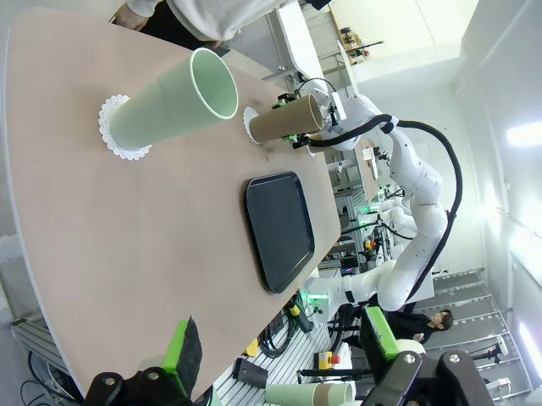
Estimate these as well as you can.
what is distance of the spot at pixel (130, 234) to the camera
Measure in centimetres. 36.7
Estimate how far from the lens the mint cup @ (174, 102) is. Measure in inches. 11.8
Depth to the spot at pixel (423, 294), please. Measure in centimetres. 234.9
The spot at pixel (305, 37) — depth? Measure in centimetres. 156.5
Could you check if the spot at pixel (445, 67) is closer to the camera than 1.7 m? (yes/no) No
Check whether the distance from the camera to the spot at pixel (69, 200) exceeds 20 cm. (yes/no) Yes
